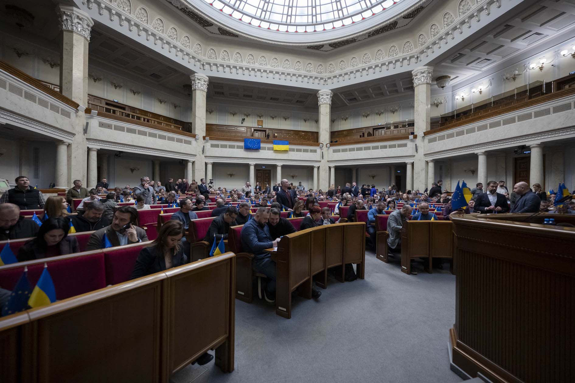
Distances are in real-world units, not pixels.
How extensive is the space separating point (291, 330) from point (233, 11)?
63.6 ft

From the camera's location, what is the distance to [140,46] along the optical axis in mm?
12664

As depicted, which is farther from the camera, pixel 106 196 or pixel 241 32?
pixel 241 32

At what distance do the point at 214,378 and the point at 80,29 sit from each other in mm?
13594

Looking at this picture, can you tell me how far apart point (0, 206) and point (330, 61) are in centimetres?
1928

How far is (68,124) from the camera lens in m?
9.30

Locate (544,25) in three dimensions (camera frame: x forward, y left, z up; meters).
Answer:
(11.38, -11.57, 7.48)

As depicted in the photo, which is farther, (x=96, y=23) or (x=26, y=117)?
(x=96, y=23)

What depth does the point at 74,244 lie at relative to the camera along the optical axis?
96.1 inches

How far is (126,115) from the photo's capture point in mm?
15250

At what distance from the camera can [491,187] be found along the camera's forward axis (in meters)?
5.30

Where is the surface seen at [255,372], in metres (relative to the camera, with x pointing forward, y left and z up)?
(2.09, 0.27, -1.50)

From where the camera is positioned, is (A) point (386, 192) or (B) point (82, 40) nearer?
(B) point (82, 40)

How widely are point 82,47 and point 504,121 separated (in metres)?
17.6

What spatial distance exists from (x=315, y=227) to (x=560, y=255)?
261cm

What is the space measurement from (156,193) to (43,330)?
1044 cm

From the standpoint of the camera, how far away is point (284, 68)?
17859 mm

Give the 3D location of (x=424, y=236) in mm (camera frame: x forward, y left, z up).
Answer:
(4633, -2511, -833)

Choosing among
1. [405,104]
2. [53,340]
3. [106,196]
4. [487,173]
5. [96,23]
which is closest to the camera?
[53,340]

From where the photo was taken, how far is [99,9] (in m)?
10.7

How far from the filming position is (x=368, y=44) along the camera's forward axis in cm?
1672

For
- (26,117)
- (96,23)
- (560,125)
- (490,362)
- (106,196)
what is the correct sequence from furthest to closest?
(96,23) → (560,125) → (26,117) → (106,196) → (490,362)

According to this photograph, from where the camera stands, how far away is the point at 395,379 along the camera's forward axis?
205 centimetres
